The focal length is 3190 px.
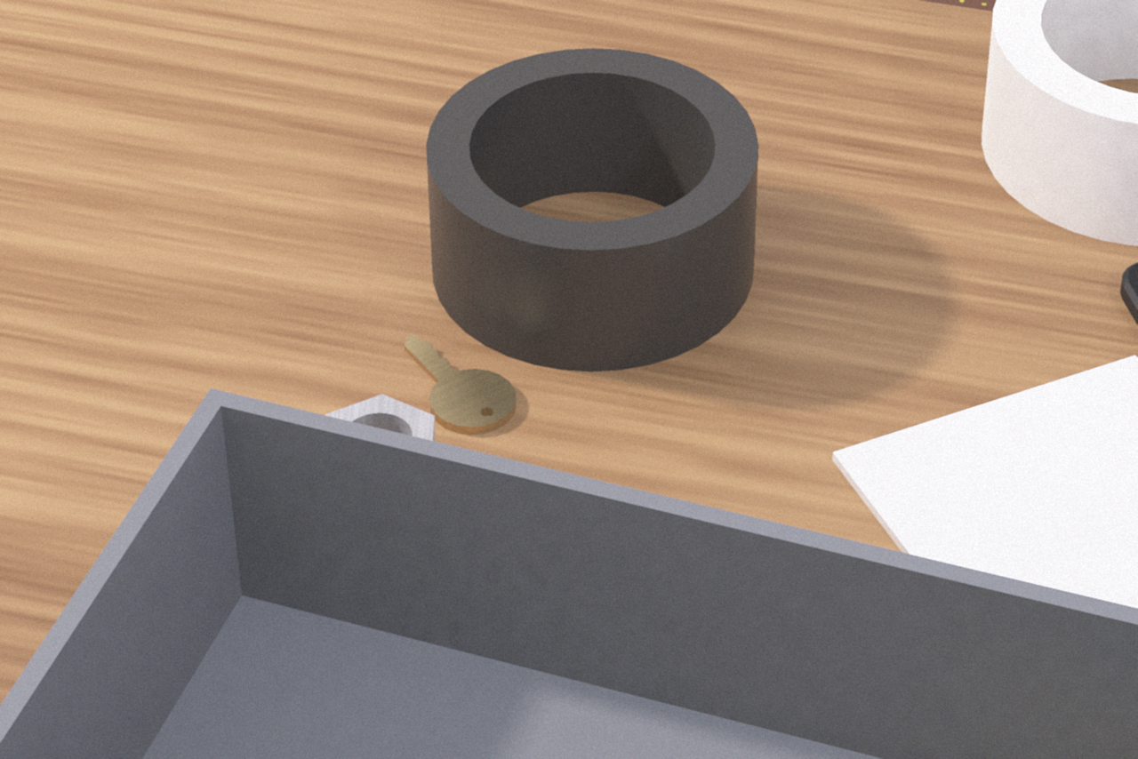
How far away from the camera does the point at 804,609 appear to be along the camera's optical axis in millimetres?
827

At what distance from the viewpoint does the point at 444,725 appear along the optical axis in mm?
864

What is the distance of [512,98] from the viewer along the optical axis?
1.007 metres

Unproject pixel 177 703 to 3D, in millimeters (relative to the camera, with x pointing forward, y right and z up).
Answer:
(871, -107, -89)

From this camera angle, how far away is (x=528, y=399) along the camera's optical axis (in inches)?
38.09

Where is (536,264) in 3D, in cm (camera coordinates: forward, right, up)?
(95.2, -1.0, 3.4)

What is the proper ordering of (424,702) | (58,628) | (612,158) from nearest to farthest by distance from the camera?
1. (58,628)
2. (424,702)
3. (612,158)

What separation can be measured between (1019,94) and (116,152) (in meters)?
0.298

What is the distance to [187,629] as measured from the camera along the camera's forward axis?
867 millimetres

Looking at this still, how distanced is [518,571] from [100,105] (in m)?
0.306

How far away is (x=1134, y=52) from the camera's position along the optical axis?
108.1 centimetres

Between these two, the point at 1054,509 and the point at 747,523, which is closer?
the point at 747,523

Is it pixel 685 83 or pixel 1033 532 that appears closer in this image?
pixel 1033 532

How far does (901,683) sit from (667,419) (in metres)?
0.155

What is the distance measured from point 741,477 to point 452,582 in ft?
0.372

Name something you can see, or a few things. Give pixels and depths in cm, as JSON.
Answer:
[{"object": "key", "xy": [463, 393], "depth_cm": 96.5}, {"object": "tile", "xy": [1019, 484], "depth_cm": 93.2}]

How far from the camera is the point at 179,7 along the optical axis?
1.125m

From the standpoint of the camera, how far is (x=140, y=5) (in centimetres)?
112.6
